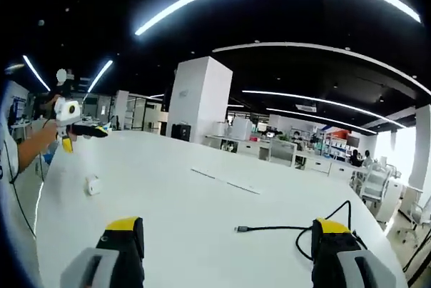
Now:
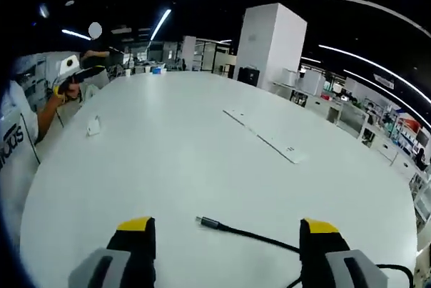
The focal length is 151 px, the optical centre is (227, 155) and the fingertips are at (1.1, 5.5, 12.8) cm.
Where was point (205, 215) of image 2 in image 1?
[239, 225]
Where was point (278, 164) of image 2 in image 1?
[249, 198]
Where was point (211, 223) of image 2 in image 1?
[243, 229]
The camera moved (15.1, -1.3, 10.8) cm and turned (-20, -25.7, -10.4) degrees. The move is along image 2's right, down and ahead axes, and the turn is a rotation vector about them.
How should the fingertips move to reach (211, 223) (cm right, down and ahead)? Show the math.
Match in image 1: (243, 229)
Lens distortion: small
Without the rotation = (243, 229) rotated by (20, 25.7, 10.4) degrees = (304, 184)
Parallax in x = 304 - 211 = 93 px
Pixels from centre = 304 - 227 = 77 px
Depth = (focal length * move right - pixels from centre * move ahead) / parallax = (151 * 15.1 - 77 * 10.8) / 93 = (2280.1 - 831.6) / 93 = 1448.5 / 93 = 15.6 cm
Right of the camera ≈ -1.7 cm
Down from the camera ≈ 7.5 cm
Offset = (right, down, depth) - fingertips = (-1.7, 7.5, 15.6) - (1.1, 5.5, 12.8) = (-2.8, 2.0, 2.8) cm
Would closing now pinch that exact spot? no
